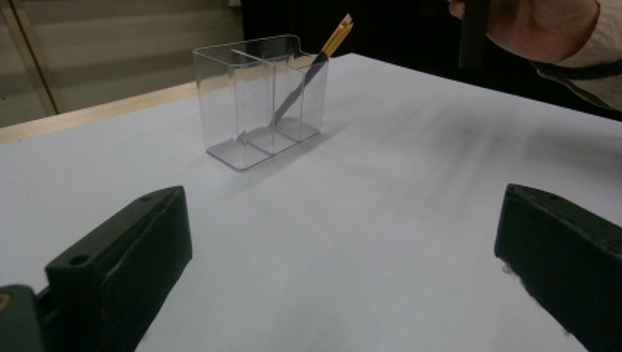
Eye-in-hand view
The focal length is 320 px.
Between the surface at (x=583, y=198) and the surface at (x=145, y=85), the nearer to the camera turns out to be the surface at (x=583, y=198).
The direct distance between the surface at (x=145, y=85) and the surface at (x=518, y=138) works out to 1.554 meters.
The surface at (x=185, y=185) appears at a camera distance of 0.280 meters.
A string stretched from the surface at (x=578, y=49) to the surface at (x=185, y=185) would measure 0.394 meters.
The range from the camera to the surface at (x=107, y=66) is 1.331 meters.
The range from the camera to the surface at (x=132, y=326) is 0.064 meters.
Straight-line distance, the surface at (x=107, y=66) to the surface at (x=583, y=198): 1.595 meters.
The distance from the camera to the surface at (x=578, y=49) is 0.307 meters.
